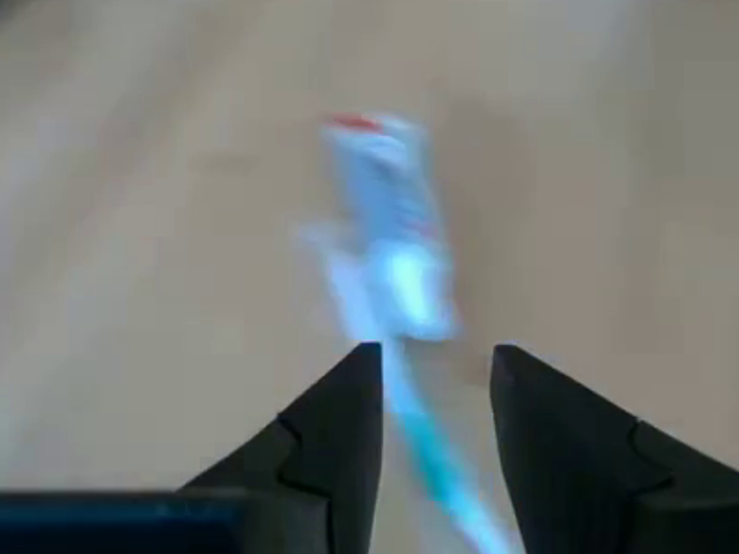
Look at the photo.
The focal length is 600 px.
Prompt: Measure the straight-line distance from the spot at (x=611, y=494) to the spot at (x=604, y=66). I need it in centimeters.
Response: Around 28.0 cm.

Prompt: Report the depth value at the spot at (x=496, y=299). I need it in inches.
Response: Around 8.5 in.

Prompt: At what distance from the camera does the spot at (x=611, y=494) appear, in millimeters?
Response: Around 62 mm.

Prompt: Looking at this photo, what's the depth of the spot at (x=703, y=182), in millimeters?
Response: Around 263 mm.

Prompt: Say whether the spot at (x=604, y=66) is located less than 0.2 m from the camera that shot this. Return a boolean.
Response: False

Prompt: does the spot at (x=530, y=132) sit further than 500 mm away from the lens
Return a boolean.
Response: False

